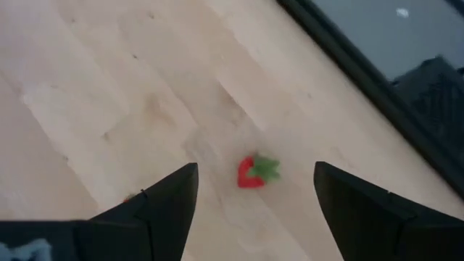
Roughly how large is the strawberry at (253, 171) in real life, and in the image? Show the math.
Real span ≈ 4.1 cm
Edge pixels: (238, 171), (276, 171)
Span in the image = 276 - 238 = 38 px
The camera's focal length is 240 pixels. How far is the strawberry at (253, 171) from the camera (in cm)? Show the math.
Distance from the camera = focal length × real span / span in the image = 240 × 4.1 / 38 = 25.9 cm
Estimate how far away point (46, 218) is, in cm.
25.5
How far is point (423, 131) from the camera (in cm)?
23.9
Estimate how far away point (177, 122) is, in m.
0.264
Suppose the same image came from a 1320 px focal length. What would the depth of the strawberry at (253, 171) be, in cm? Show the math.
Distance from the camera = focal length × real span / span in the image = 1320 × 4.1 / 38 = 142.4 cm
